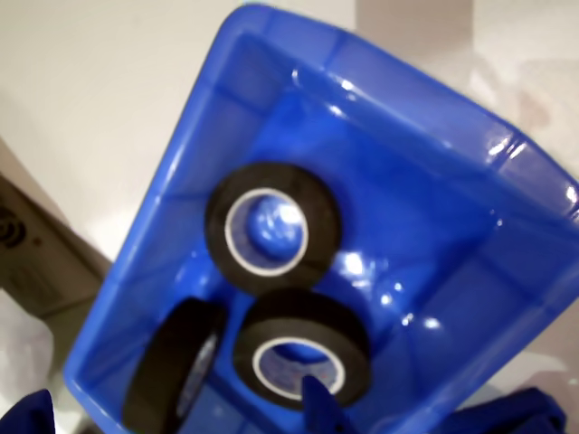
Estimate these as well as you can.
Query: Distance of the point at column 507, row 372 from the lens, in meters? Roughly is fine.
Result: 0.15
